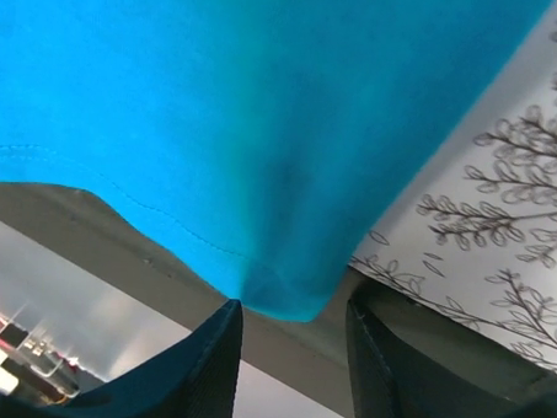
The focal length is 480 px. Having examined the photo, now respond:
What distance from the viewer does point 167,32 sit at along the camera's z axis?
89 mm

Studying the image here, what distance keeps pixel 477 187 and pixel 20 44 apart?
0.339 ft

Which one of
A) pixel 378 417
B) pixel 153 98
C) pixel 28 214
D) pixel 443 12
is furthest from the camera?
pixel 28 214

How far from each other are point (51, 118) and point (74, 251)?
0.388 feet

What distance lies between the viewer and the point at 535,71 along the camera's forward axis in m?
0.065

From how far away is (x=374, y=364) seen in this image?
3.69 inches

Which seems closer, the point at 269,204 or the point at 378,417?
the point at 378,417

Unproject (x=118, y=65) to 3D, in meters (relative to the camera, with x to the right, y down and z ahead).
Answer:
(-0.033, -0.029, 0.103)

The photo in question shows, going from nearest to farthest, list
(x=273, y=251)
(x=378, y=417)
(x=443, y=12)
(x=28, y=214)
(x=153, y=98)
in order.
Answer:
(x=443, y=12)
(x=378, y=417)
(x=153, y=98)
(x=273, y=251)
(x=28, y=214)

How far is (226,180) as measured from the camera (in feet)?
0.374

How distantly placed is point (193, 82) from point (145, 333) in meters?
0.228

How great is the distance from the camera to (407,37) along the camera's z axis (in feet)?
0.223

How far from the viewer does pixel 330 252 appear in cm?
11.6

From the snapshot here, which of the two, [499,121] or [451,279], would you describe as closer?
[499,121]

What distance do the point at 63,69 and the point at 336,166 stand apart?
67mm

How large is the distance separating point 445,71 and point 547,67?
1.3 cm

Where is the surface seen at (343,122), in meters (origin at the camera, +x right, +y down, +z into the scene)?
(0.011, -0.015, 0.084)

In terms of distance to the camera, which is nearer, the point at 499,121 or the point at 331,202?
the point at 499,121

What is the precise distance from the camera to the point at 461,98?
0.071 meters

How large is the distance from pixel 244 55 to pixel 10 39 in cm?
6.3

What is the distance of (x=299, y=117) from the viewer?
0.089 meters

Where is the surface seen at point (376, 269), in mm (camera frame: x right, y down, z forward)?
(24, 15, 118)

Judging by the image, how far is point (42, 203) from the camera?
0.681 feet
